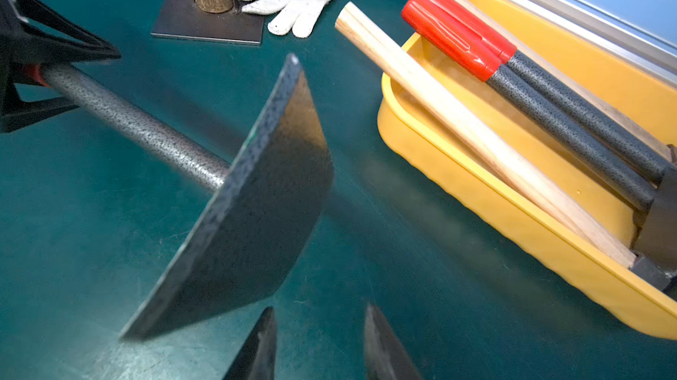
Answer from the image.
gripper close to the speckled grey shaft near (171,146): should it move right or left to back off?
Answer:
Right
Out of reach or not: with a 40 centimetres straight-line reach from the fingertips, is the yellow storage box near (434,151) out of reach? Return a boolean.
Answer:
False
